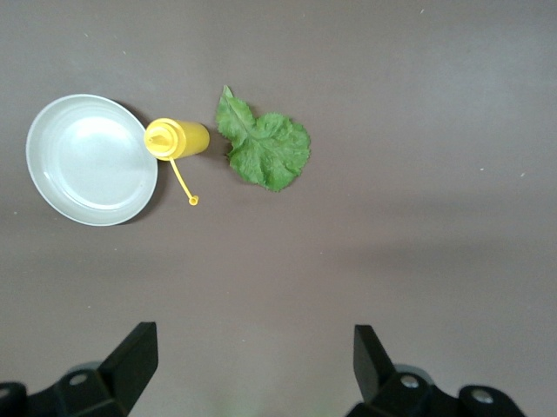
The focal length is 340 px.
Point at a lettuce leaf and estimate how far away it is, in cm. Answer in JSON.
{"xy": [265, 148], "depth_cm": 51.2}
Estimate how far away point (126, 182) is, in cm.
53.0
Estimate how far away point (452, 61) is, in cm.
48.6
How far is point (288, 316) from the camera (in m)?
0.59
